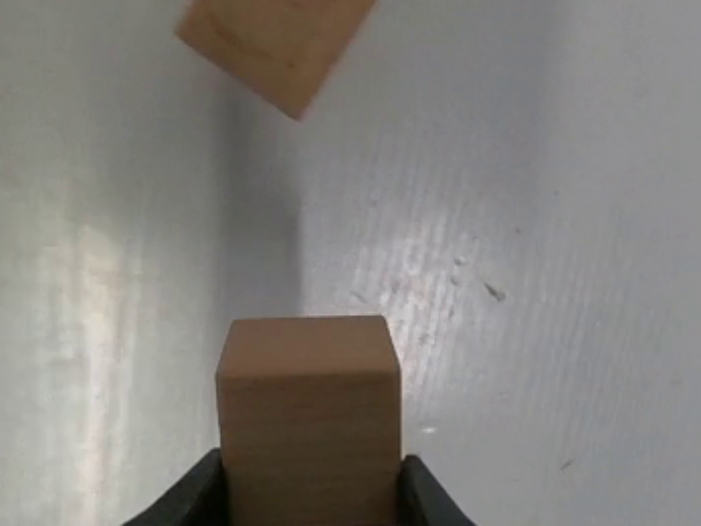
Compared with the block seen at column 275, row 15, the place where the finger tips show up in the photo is lower.
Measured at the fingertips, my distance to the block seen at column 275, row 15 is 8.8 centimetres.
